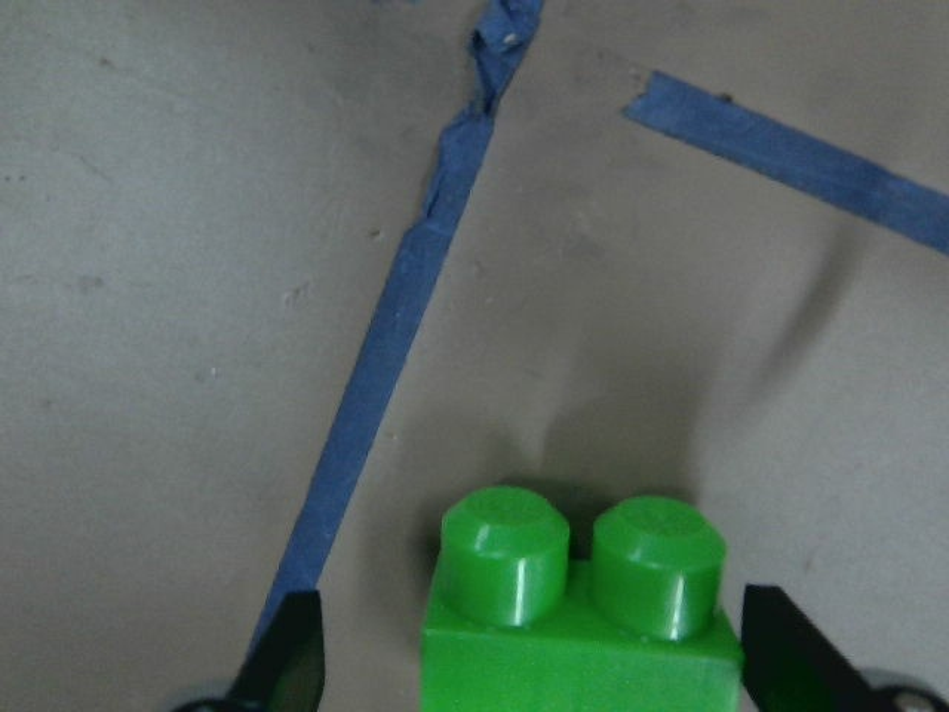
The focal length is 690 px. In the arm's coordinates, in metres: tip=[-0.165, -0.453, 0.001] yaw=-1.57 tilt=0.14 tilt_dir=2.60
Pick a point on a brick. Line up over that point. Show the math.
Brick: pixel (582, 610)
Going straight down, the gripper lands at: (529, 609)
Gap right in the picture ≈ 0.011 m
Gap up in the picture ≈ 0.011 m
Picture right, in the arm's axes = (cos(yaw), sin(yaw)) = (cos(-1.57), sin(-1.57)) = (0.001, -1.000)
Picture up, in the arm's axes = (-sin(yaw), cos(yaw)) = (1.000, 0.001)
Move = gap right × picture right + gap up × picture up = 0.011 × (0.001, -1.000) + 0.011 × (1.000, 0.001) = (0.011, -0.011) m
Goal = tip + move = (-0.165, -0.453) + (0.011, -0.011) = (-0.154, -0.464) m
Length of the move = √(0.011² + (-0.011)²) = 0.016 m
Lined up already (within 0.02 m)? 0.016 < 0.02, so yes
